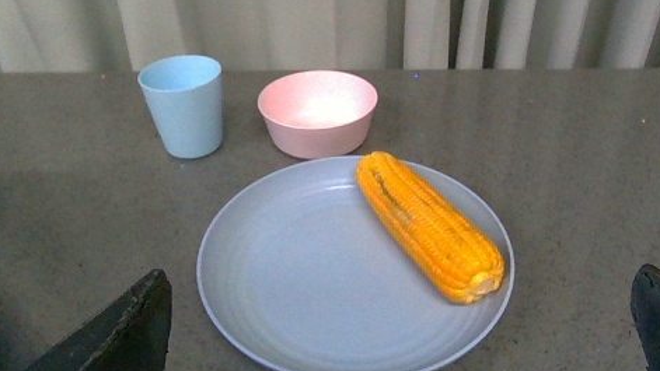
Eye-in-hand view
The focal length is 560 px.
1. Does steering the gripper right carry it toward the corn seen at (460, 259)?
yep
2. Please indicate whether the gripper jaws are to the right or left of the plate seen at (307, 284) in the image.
right
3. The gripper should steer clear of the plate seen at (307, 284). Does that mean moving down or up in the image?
up
